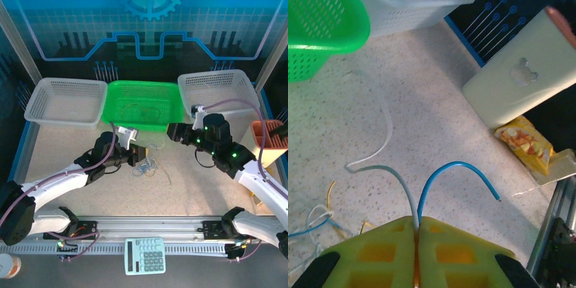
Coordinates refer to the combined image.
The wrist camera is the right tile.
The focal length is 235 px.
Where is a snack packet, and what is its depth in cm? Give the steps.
Position in the image: (523, 141)
Opposite edges: (507, 124), (549, 165)
Size in the image = sqrt((549 - 507)^2 + (165 - 124)^2) = 59 px
Real size: about 11.3 cm
Distance from the camera = focal length * real size / size in the image = 235 * 11.3 / 59 = 45.0 cm
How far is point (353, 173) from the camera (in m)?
0.270
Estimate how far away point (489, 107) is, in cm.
47.2
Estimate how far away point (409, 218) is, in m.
0.087
